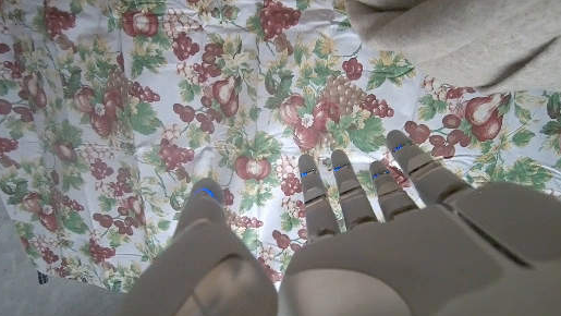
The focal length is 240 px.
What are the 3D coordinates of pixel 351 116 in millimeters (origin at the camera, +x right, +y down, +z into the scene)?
(162, -86, 537)

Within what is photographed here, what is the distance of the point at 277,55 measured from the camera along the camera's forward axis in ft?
1.802

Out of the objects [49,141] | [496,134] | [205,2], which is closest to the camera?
[496,134]

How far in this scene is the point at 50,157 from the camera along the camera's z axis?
74.2 cm

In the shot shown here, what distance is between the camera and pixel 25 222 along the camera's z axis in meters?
0.819

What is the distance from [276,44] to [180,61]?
237mm

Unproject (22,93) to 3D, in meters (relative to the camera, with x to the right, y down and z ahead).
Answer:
(-0.690, -0.157, 0.716)

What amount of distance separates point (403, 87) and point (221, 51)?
41.5cm

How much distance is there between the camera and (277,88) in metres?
0.562

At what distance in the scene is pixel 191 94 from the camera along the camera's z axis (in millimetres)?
614

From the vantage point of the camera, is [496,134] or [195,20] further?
[195,20]

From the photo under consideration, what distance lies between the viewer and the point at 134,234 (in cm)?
72.9

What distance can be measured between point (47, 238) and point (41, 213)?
0.264 feet

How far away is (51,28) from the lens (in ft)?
2.151

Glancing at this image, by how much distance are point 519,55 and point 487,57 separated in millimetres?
17

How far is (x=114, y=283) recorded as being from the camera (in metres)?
0.786

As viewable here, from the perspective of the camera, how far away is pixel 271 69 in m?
0.558

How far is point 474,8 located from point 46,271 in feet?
3.986

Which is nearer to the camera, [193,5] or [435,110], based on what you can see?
[435,110]

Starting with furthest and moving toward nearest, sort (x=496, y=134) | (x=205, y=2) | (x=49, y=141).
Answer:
(x=49, y=141) → (x=205, y=2) → (x=496, y=134)

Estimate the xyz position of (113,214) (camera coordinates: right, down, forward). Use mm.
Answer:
(-479, 152, 731)

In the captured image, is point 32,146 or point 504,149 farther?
point 32,146

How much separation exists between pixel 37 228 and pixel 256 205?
28.88 inches
